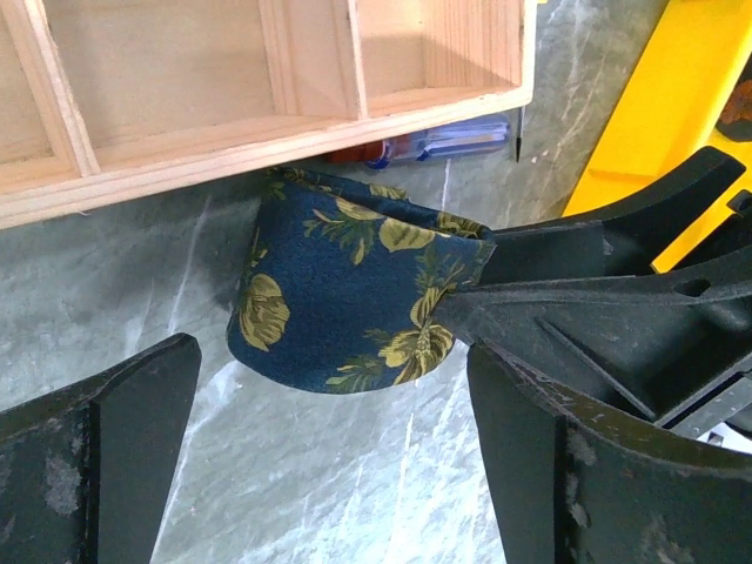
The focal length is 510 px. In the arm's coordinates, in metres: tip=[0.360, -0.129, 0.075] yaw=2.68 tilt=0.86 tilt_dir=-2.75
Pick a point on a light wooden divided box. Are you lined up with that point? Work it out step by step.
Light wooden divided box: pixel (126, 123)
Spot straight below the gripper: (301, 328)
Offset right in the image ≈ -0.036 m
Offset up in the image ≈ 0.061 m
Image right, in the arm's axes = (cos(yaw), sin(yaw)) = (cos(2.68), sin(2.68)) = (-0.895, 0.445)
Image up, in the arm's axes = (-sin(yaw), cos(yaw)) = (-0.445, -0.895)
Move = offset right × image right + offset up × image up = -0.036 × (-0.895, 0.445) + 0.061 × (-0.445, -0.895) = (0.005, -0.071) m
Goal = tip + move = (0.360, -0.129) + (0.005, -0.071) = (0.365, -0.200) m
Distance to move = √(0.005² + (-0.071)²) = 0.071 m
Lined up (within 0.02 m)? 0.071 ≥ 0.02, so no
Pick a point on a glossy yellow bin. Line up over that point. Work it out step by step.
Glossy yellow bin: pixel (699, 47)
Spot straight below the gripper: (301, 328)
Offset right in the image ≈ 0.265 m
Offset up in the image ≈ 0.112 m
Image right, in the arm's axes = (cos(yaw), sin(yaw)) = (cos(2.68), sin(2.68)) = (-0.895, 0.445)
Image up, in the arm's axes = (-sin(yaw), cos(yaw)) = (-0.445, -0.895)
Move = offset right × image right + offset up × image up = 0.265 × (-0.895, 0.445) + 0.112 × (-0.445, -0.895) = (-0.287, 0.018) m
Goal = tip + move = (0.360, -0.129) + (-0.287, 0.018) = (0.073, -0.111) m
Distance to move = √((-0.287)² + 0.018²) = 0.288 m
Lined up to begin with (within 0.02 m)? 0.288 ≥ 0.02, so no
